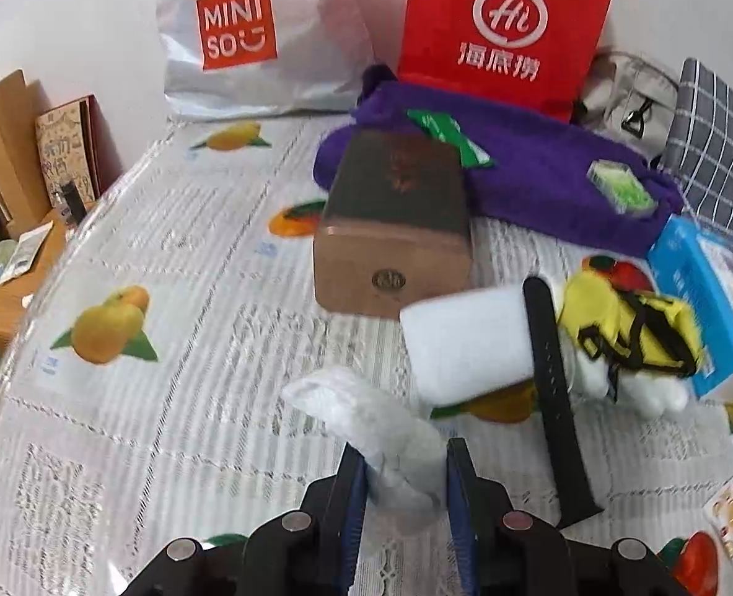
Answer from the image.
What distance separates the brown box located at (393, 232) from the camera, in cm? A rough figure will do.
18 centimetres.
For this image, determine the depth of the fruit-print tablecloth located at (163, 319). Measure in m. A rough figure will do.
0.22 metres.
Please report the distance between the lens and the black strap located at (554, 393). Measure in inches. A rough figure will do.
7 inches.
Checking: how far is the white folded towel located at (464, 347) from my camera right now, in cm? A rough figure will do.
17 centimetres.
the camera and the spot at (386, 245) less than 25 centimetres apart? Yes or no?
Yes.
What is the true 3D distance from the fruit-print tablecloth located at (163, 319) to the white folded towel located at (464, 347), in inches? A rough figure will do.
7 inches.
